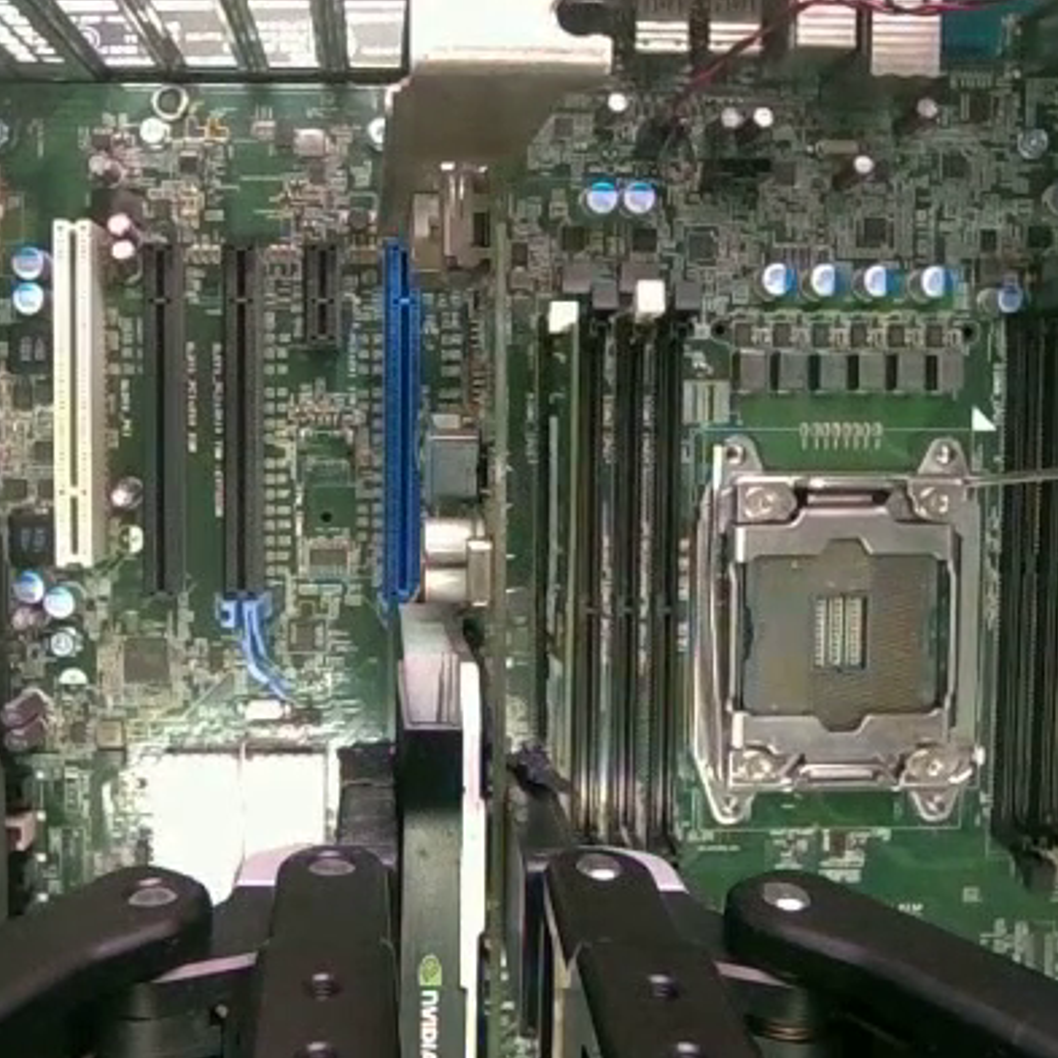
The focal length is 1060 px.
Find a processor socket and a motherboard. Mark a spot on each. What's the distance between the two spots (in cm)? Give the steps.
Processor socket: at (838, 577), depth ≈ 27.6 cm
Motherboard: at (671, 421), depth ≈ 27.2 cm
Offset in the image plane ≈ 6.1 cm
Depth offset = 27.6 − 27.2 = 0.4 cm
Distance = √(offset in the image plane² + depth offset²) = √(6.1² + 0.4²) = 6.1 cm
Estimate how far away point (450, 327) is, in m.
0.27
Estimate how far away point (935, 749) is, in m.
0.28
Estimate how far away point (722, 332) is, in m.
0.28
